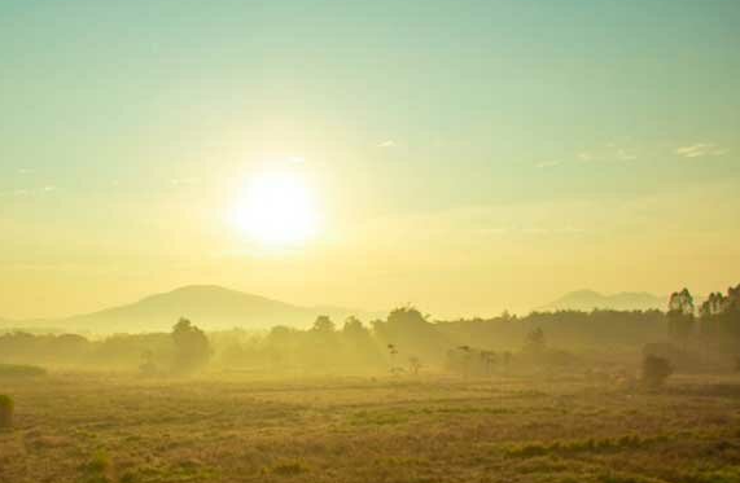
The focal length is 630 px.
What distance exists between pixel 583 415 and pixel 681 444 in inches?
650

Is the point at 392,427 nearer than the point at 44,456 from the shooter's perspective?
No

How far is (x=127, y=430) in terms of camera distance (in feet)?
145

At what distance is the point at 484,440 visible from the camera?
36.4 m

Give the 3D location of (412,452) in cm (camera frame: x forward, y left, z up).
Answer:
(3262, -226, -1125)

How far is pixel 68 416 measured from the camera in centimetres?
5260

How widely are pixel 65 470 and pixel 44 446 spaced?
9.57 m

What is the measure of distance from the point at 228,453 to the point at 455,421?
63.6ft

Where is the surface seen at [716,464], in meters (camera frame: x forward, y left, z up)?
(27.67, -15.52, -10.05)

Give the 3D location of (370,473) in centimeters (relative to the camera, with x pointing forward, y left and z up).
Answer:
(2708, 0, -1027)

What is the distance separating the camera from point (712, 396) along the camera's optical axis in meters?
64.6

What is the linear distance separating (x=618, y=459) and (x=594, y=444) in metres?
3.88

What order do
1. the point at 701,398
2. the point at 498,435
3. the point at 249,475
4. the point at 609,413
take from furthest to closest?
1. the point at 701,398
2. the point at 609,413
3. the point at 498,435
4. the point at 249,475

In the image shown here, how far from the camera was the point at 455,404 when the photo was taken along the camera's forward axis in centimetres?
6036

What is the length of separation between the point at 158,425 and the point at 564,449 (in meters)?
30.6

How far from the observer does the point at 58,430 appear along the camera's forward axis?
145ft

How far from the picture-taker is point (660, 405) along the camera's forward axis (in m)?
55.5

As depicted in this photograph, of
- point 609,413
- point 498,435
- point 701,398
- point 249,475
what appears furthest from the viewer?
point 701,398

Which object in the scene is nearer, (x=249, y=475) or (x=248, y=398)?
(x=249, y=475)

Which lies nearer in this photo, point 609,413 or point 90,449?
point 90,449

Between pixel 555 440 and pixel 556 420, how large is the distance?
11.2 m

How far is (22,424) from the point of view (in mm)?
48461

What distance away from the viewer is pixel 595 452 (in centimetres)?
3203
